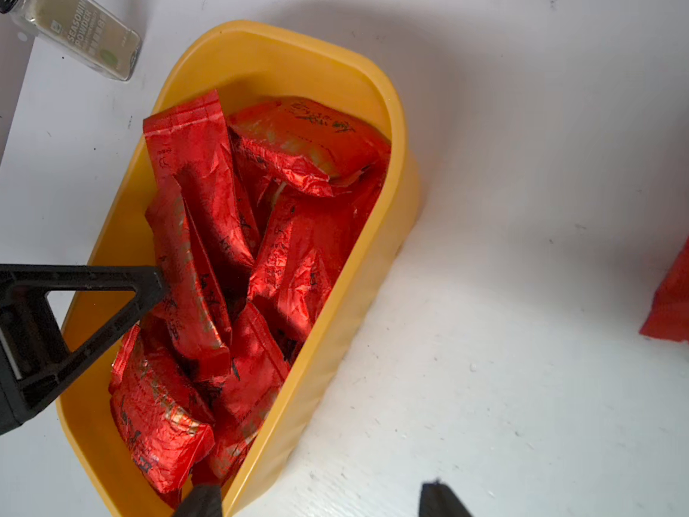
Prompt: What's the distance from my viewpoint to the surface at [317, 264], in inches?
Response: Roughly 8.0 inches from the viewpoint.

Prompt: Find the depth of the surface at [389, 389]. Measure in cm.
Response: It's about 21.5 centimeters away.

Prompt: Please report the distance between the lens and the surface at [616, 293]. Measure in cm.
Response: 18.0 centimeters from the camera.

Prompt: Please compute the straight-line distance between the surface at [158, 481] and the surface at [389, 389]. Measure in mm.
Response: Looks like 135 millimeters.

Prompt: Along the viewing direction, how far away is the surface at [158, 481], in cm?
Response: It's roughly 21.0 centimeters from the lens.

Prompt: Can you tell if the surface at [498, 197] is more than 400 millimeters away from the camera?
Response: no

